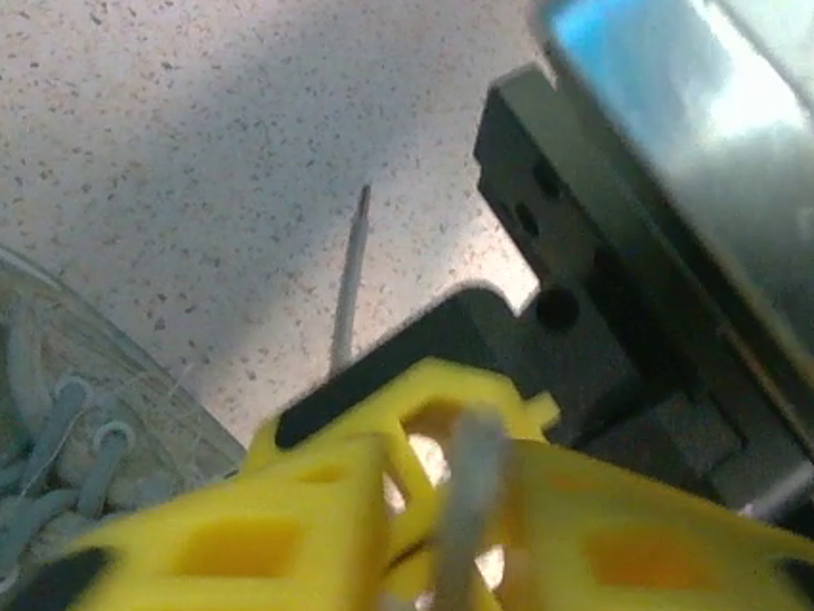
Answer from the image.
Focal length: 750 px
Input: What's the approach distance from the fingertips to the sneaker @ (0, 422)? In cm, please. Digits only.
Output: 5.2
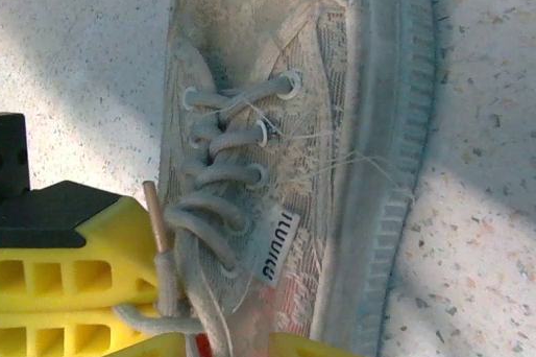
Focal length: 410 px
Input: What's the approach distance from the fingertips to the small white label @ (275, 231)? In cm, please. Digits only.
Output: 4.2
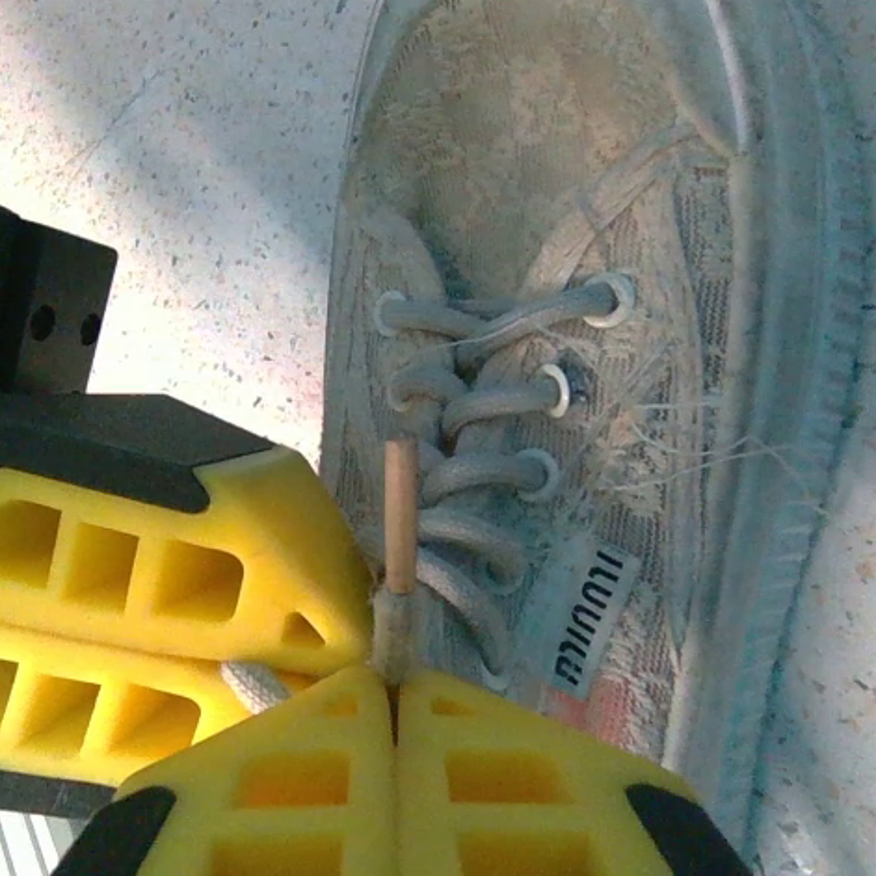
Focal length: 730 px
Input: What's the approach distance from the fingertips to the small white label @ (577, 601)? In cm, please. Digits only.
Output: 2.5
